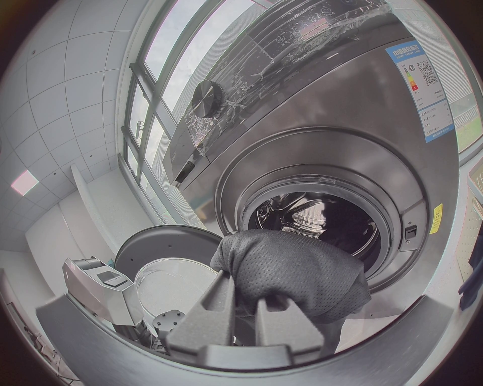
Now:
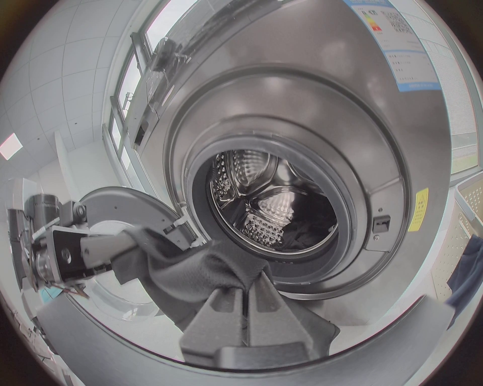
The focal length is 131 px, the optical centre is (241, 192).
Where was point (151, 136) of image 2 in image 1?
[198, 177]
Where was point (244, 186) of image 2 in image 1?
[278, 202]
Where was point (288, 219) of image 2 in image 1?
[321, 226]
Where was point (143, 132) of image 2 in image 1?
[188, 171]
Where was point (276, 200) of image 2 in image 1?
[311, 211]
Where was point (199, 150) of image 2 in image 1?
[259, 191]
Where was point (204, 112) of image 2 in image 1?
[264, 159]
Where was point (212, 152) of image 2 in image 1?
[275, 194]
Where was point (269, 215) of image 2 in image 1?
[304, 226]
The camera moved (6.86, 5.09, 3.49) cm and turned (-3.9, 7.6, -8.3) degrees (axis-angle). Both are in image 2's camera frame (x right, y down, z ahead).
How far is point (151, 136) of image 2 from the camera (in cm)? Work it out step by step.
Same point in image 1: (198, 177)
Lens distortion: too large to triangulate
Estimated depth ≈ 23.8 cm
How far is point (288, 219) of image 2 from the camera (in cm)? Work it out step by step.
Same point in image 1: (321, 226)
Lens distortion: too large to triangulate
Estimated depth ≈ 52.0 cm
